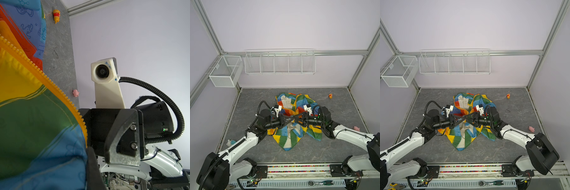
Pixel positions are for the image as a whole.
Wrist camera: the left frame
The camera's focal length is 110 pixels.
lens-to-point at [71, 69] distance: 63.2cm
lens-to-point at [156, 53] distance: 66.9cm
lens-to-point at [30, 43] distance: 25.9cm
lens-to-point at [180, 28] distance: 63.7cm
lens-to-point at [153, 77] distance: 68.8cm
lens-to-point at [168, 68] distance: 67.0cm
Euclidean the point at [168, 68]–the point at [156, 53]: 10.5cm
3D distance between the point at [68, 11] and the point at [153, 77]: 66.2cm
